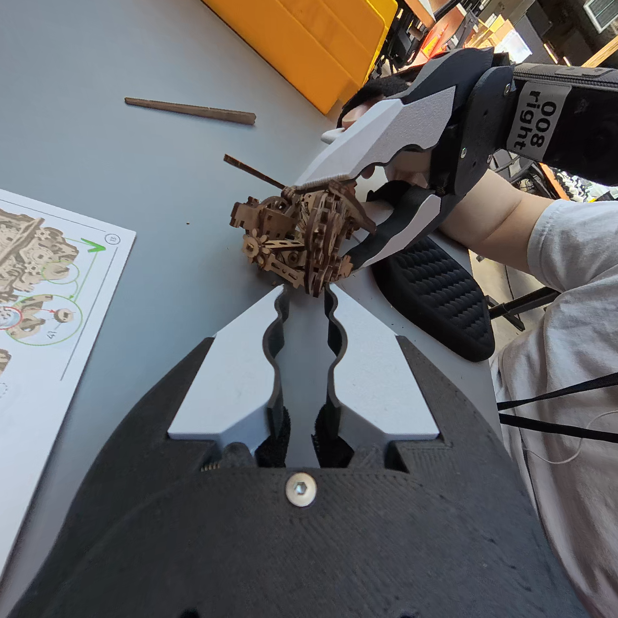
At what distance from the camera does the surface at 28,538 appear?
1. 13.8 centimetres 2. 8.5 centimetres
2.
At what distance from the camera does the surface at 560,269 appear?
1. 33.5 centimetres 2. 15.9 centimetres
1.
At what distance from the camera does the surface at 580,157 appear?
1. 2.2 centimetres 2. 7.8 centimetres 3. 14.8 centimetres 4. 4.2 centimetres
3.
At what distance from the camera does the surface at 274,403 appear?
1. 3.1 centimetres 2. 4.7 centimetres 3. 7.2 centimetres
3.
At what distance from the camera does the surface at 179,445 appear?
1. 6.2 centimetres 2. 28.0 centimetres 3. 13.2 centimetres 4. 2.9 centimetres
1.
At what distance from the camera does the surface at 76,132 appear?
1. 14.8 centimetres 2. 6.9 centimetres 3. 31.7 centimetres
1.
